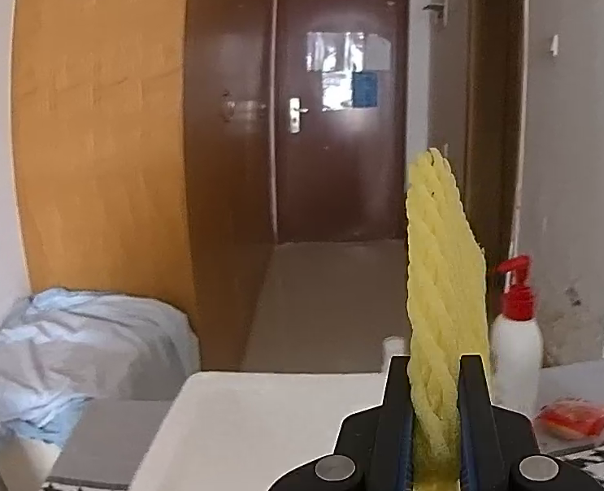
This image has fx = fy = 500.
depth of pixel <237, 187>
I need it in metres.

About 2.28 metres.

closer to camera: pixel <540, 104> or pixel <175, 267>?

Pixel <175, 267>.

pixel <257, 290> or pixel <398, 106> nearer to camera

Pixel <257, 290>.

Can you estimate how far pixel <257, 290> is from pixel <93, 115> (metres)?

About 1.66 metres.

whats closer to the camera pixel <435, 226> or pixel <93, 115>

Pixel <435, 226>.

